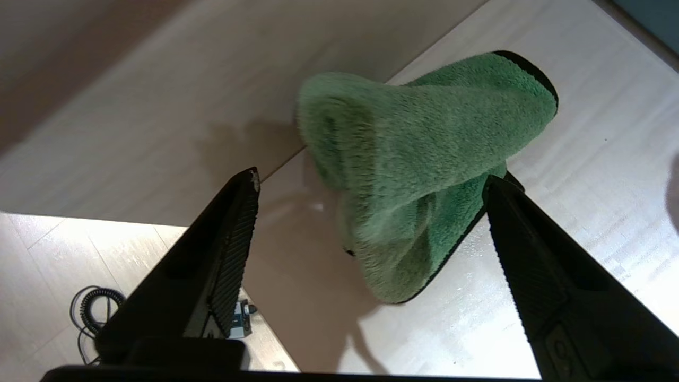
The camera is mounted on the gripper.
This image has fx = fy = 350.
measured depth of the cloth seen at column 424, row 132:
0.14 m
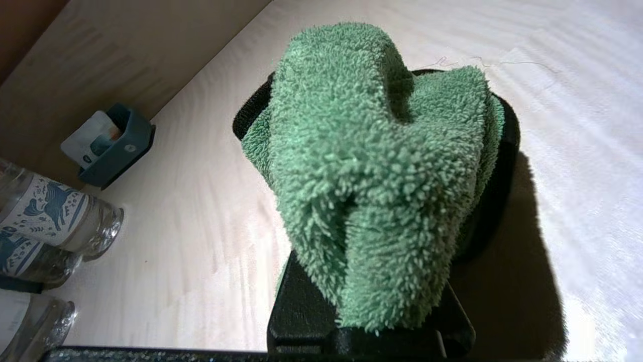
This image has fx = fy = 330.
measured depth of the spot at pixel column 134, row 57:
0.42 m
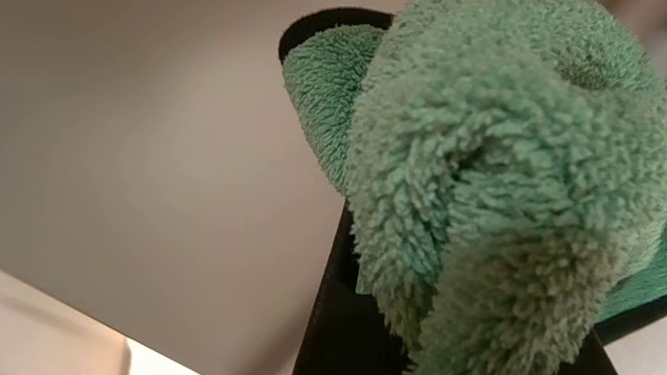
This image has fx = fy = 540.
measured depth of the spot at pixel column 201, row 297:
0.28 m
